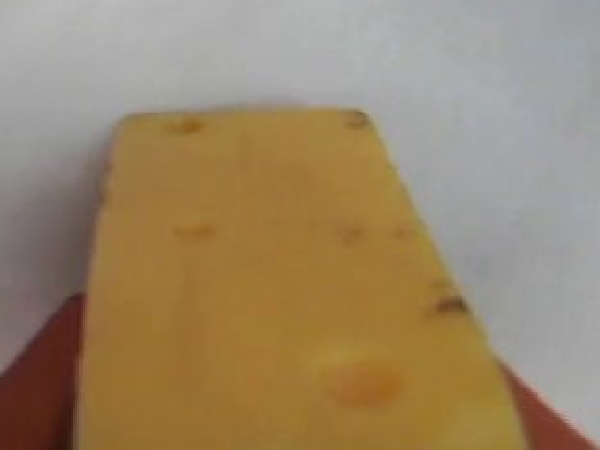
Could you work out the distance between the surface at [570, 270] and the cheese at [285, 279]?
I'd say 7.6 centimeters.
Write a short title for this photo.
Yellow cheese-like block up close
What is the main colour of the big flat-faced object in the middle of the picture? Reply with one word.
Yellow
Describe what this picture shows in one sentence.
A blurry close-up shows a yellow, cheese-like block with orange and dark marks on its face, against a pale background with reddish shapes at the lower edges.
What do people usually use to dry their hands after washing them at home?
A hand towel
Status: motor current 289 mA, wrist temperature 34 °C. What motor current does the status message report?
The motor current is 289 mA.
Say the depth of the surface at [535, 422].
It's about 9.0 centimeters away.
